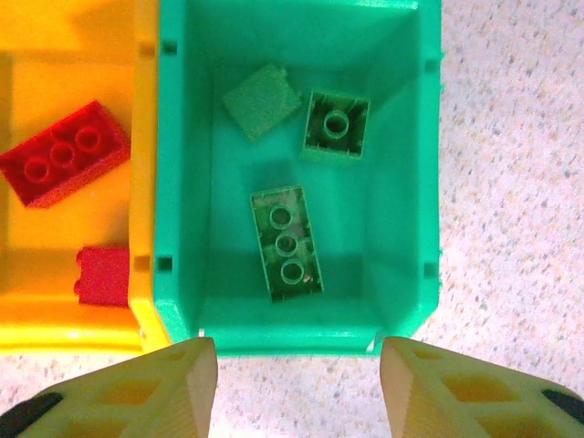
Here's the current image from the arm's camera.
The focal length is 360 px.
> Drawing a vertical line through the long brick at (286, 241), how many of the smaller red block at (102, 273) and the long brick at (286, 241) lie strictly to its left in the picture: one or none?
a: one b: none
a: one
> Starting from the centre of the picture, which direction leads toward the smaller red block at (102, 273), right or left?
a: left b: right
a: left
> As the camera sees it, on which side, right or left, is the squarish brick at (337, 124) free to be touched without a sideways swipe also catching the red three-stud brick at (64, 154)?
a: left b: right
b: right
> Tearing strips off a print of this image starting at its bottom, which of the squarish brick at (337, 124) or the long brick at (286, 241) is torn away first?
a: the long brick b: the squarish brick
a: the long brick
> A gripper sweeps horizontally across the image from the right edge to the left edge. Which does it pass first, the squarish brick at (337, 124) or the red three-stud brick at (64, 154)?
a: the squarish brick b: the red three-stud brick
a: the squarish brick
